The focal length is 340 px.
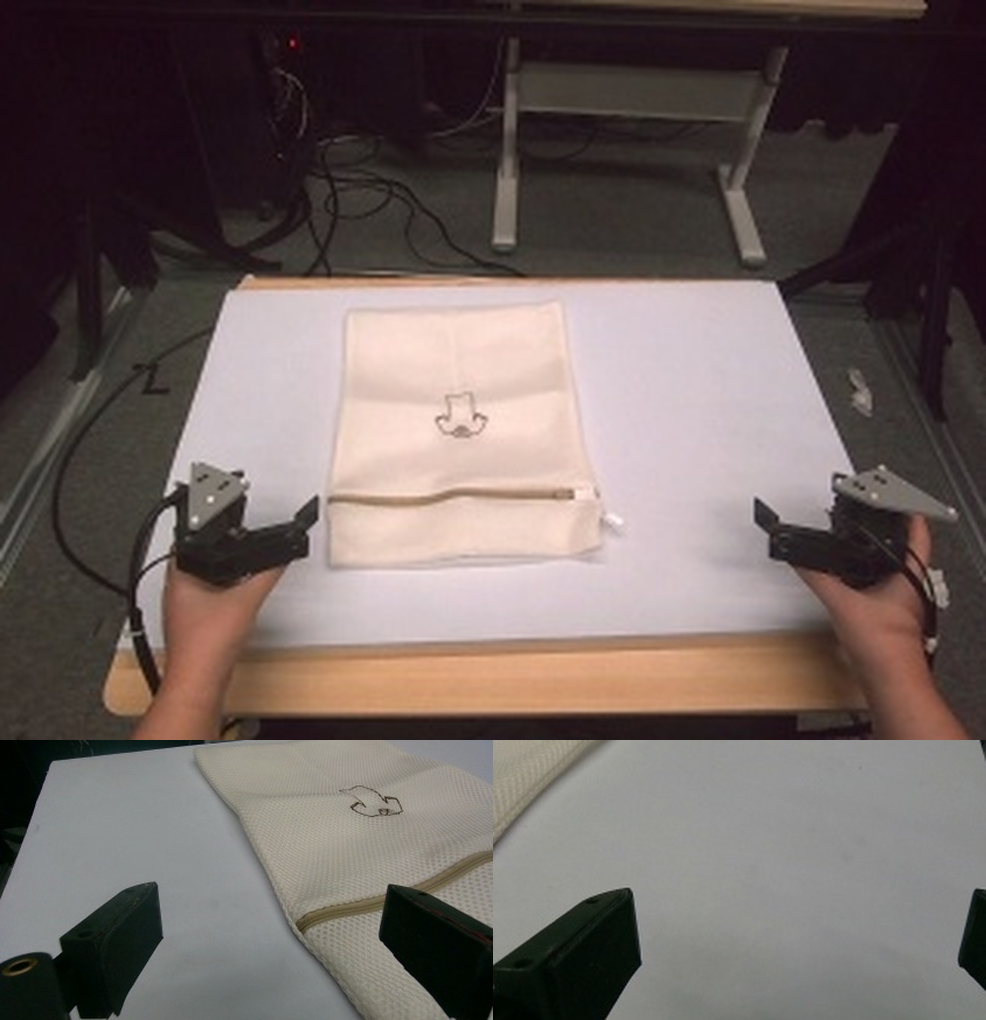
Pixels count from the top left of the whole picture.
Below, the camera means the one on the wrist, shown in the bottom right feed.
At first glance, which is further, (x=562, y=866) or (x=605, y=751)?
(x=605, y=751)

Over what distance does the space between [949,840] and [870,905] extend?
0.088 meters

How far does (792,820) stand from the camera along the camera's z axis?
236mm

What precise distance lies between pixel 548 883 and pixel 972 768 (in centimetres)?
33.7

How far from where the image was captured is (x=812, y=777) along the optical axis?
27.0cm

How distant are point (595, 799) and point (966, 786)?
0.291 metres

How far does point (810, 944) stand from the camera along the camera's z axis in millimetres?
171

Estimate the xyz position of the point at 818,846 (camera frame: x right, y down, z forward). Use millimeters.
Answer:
(52, -22, 219)

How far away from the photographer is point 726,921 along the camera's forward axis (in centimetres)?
18.3

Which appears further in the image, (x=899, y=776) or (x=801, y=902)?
(x=899, y=776)

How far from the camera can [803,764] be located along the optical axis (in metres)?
0.284

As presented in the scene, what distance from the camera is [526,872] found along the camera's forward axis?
0.686ft

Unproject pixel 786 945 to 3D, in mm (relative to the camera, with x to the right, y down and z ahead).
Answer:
(24, 34, 171)

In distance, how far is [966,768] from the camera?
0.916 ft

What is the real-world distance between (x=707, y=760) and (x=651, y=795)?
61 mm

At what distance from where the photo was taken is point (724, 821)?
237 millimetres

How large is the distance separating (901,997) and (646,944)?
5.00 inches

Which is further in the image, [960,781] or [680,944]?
[960,781]

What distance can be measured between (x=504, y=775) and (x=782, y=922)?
0.231m

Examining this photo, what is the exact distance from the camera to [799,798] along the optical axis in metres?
0.253

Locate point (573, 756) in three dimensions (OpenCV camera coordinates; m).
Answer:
(-0.133, -0.099, 0.285)
